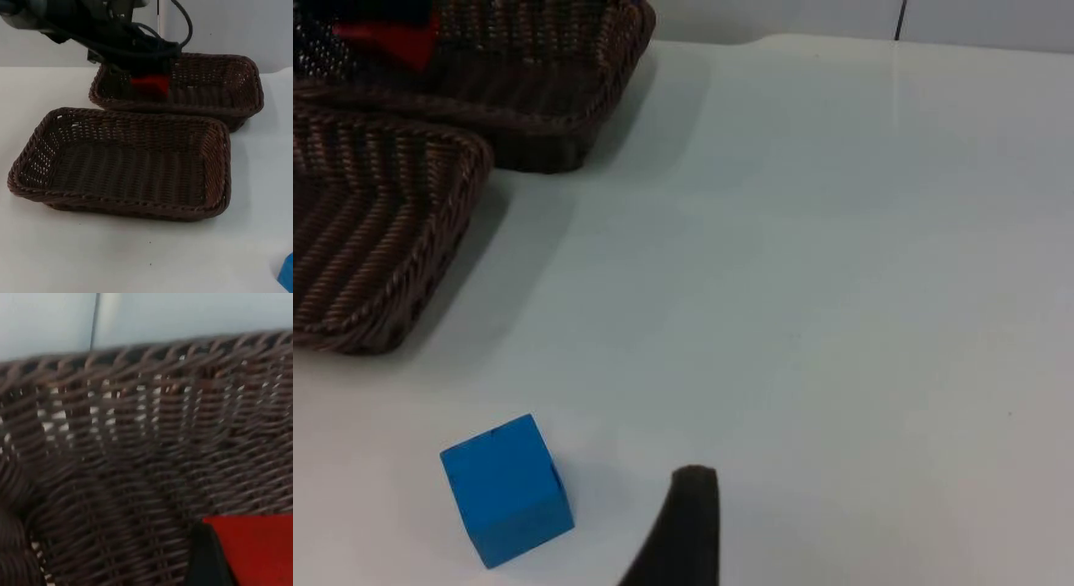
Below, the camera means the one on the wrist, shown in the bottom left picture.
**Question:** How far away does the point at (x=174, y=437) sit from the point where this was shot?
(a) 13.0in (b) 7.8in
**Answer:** b

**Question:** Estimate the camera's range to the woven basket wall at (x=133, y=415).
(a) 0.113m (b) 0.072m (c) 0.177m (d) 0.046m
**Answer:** c

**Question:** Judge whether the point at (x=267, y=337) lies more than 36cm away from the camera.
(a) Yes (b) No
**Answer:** b

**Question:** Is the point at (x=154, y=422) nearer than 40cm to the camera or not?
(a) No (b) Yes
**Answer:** b

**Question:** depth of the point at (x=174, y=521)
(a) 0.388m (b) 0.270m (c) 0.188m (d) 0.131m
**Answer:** c

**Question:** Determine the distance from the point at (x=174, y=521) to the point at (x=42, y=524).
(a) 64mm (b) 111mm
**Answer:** a

